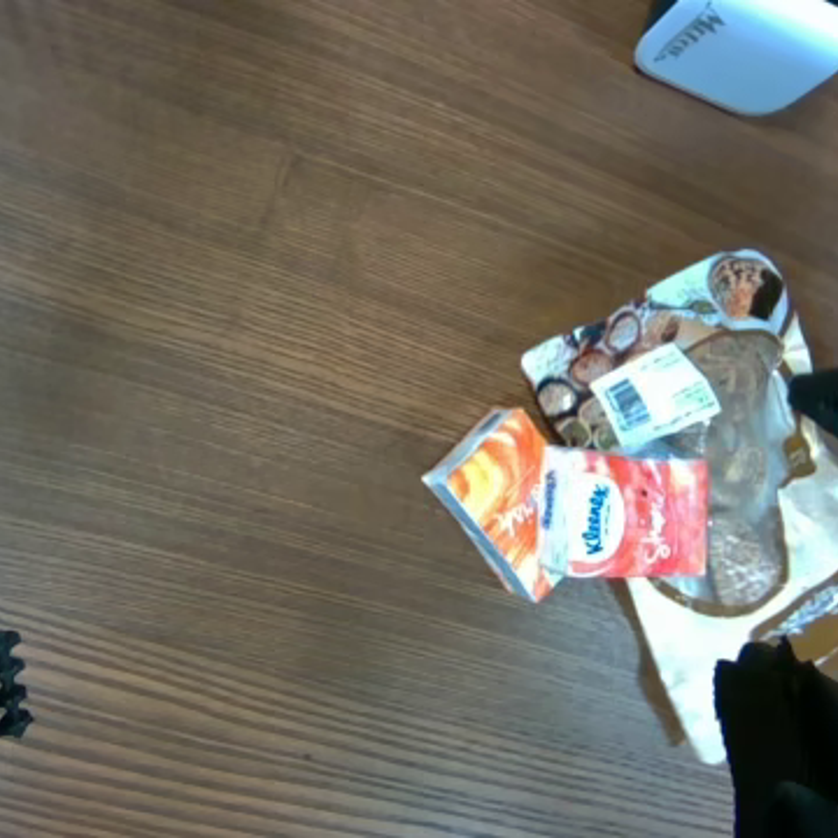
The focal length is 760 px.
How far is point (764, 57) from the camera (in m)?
0.347
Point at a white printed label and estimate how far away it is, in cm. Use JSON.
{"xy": [657, 399], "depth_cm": 35.1}
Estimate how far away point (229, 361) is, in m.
0.329
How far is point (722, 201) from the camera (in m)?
0.391
